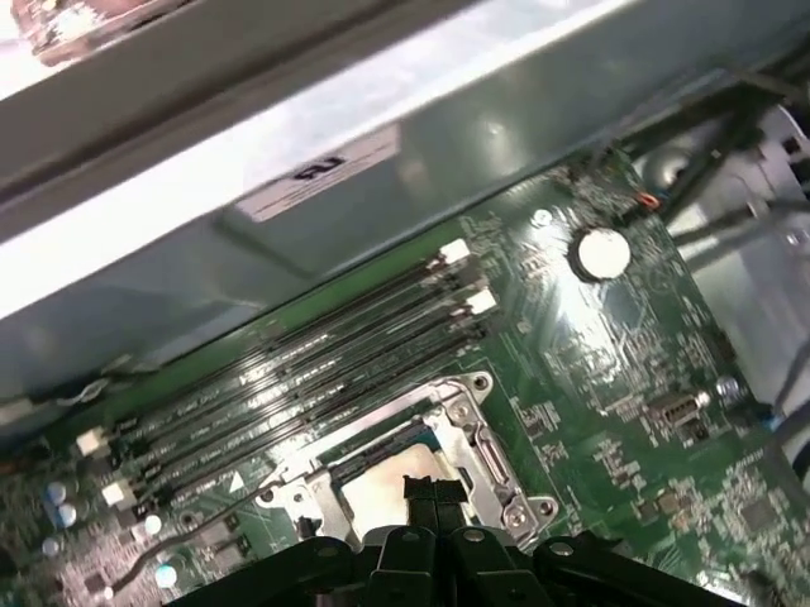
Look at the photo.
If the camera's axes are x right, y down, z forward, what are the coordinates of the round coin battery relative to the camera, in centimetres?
[7.7, -2.3, 19.7]

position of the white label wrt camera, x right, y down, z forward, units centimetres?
[-1.6, -2.4, 8.9]

